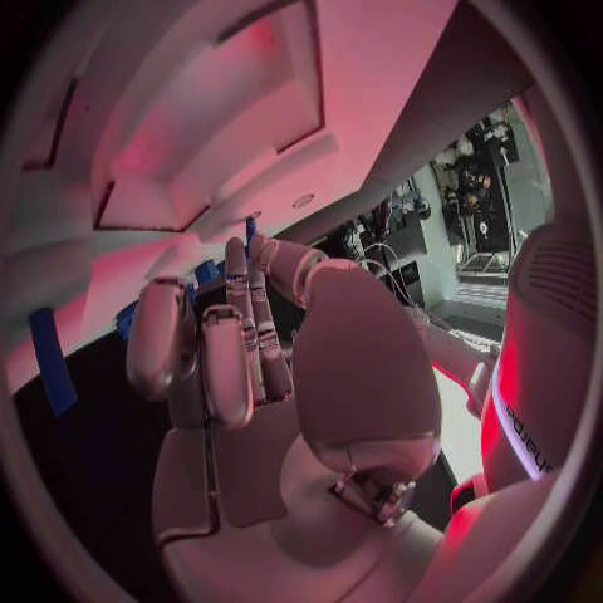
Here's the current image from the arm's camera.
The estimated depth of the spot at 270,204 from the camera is thirteen centimetres.
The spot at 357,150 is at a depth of eleven centimetres.
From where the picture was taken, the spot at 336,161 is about eleven centimetres away.
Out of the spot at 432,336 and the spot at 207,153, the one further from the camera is the spot at 432,336.
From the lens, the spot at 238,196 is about nine centimetres away.
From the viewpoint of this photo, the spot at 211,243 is thirteen centimetres away.
